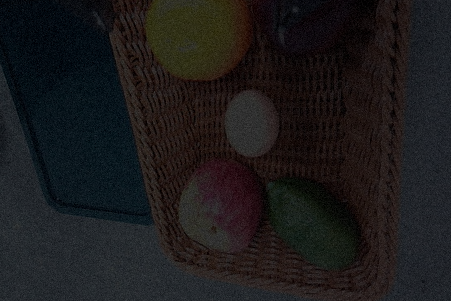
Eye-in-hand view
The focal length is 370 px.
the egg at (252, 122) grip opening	43mm
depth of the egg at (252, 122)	286mm
